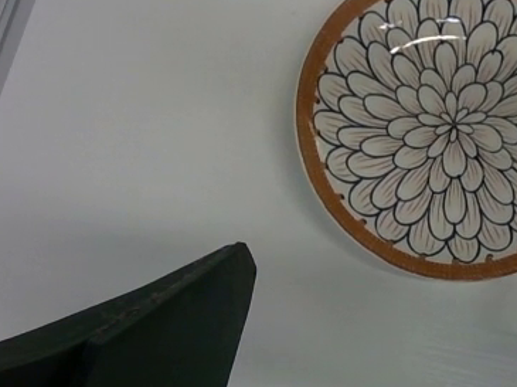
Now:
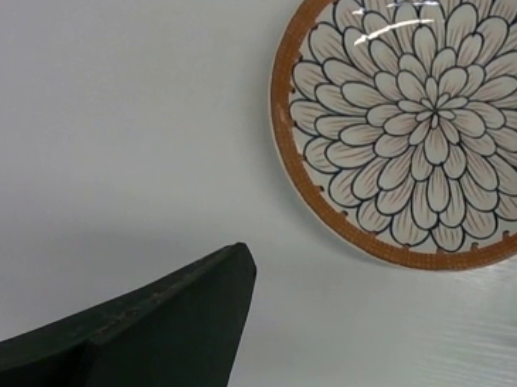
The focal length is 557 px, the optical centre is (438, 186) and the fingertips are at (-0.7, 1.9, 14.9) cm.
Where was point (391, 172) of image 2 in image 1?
[410, 183]
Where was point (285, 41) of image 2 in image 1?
[312, 53]
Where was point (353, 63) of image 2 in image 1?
[376, 76]
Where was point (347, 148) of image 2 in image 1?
[368, 158]
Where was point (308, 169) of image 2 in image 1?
[329, 177]
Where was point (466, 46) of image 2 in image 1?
[486, 62]
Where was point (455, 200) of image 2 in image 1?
[471, 212]
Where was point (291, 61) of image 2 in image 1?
[316, 73]
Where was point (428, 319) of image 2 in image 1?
[440, 329]
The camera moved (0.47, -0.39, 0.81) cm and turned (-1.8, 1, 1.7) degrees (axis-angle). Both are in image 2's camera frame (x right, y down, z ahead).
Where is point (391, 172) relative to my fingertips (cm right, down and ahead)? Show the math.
In image 1: (410, 183)
Lens distortion: small
With the camera's turn undone = (410, 183) rotated by (1.8, -1, -1.7) degrees = (400, 166)
Disparity in x = 400 - 391 = 9 px, too small to triangulate
Depth ~ 35.5 cm
Right of the camera = (x - centre x) * depth / focal length = (391 - 438) * 35.5 / 557 = -3.0 cm
Down from the camera = (y - centre y) * depth / focal length = (172 - 186) * 35.5 / 557 = -0.9 cm
Offset = (right, down, depth) - fingertips = (-3.0, -0.9, 35.5) - (-0.7, 1.9, 14.9) = (-2.3, -2.8, 20.6) cm
Between the fingers? no
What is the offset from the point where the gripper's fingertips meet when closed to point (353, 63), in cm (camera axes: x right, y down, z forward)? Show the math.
In image 1: (376, 76)
Lens distortion: small
With the camera's turn undone = (376, 76) rotated by (1.8, -1, -1.7) degrees = (362, 59)
Disparity in x = 362 - 353 = 9 px, too small to triangulate
Depth ~ 35.7 cm
Right of the camera = (x - centre x) * depth / focal length = (353 - 438) * 35.7 / 557 = -5.4 cm
Down from the camera = (y - centre y) * depth / focal length = (63 - 186) * 35.7 / 557 = -7.9 cm
Offset = (right, down, depth) - fingertips = (-5.4, -7.9, 35.7) - (-0.7, 1.9, 14.9) = (-4.7, -9.8, 20.8) cm
Between the fingers? no
